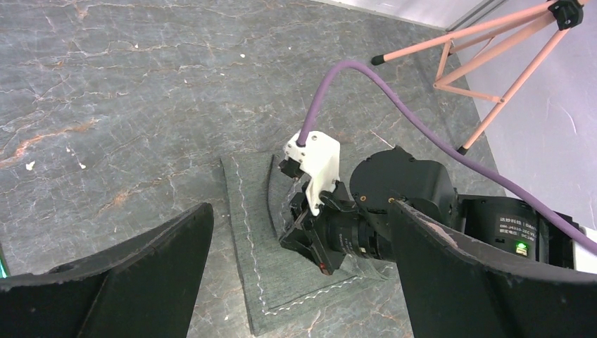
To be in line with the cloth at [288, 290], the fingertips should slide 1.8 cm left.
Counting only the direction the gripper points, the cloth at [288, 290] is ahead of the jaw tips by 6.3 cm.
The lateral offset of the pale stitching at [347, 282] from the gripper fingertips is 7.2 cm right.
Along the tool axis, the pale stitching at [347, 282] sits beyond the tool tip by 8.7 cm.
